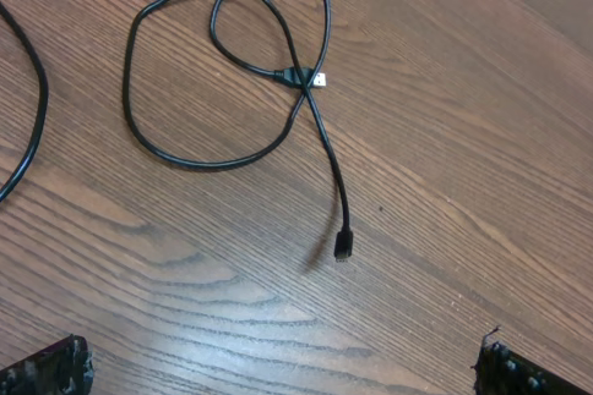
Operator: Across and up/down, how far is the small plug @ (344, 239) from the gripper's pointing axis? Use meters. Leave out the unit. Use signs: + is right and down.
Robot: (0.039, 0.062)
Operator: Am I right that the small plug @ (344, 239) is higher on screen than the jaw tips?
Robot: yes
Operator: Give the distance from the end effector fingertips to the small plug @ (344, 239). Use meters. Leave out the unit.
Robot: 0.189
